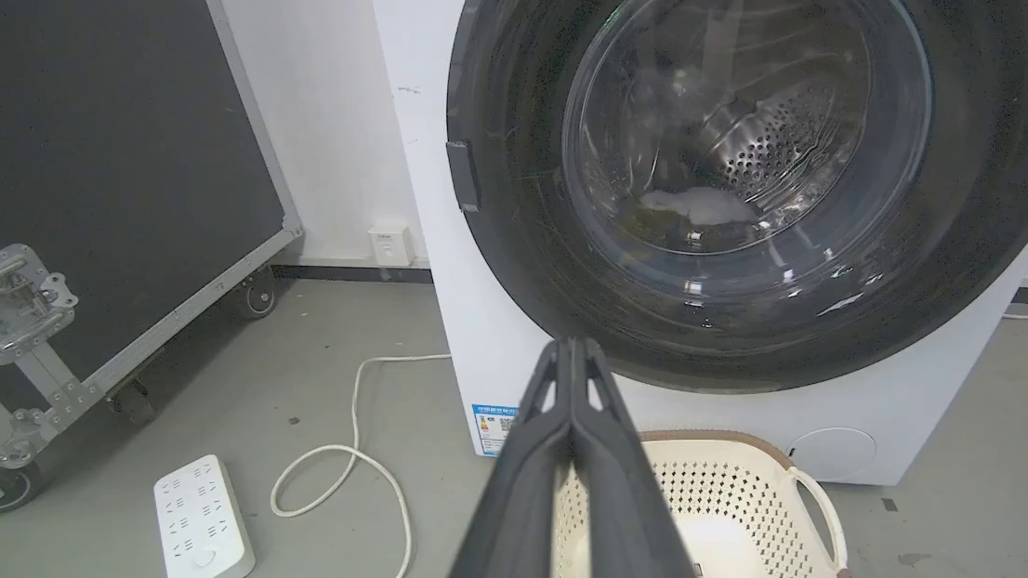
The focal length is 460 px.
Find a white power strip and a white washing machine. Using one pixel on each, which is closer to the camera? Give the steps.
White power strip: pixel (203, 531), depth ≈ 61.3 cm
White washing machine: pixel (735, 182), depth ≈ 44.7 cm
Compare the depths: 44.7 < 61.3
Answer: white washing machine
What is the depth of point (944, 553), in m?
0.576
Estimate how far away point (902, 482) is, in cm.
66.3
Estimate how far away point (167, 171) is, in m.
0.783
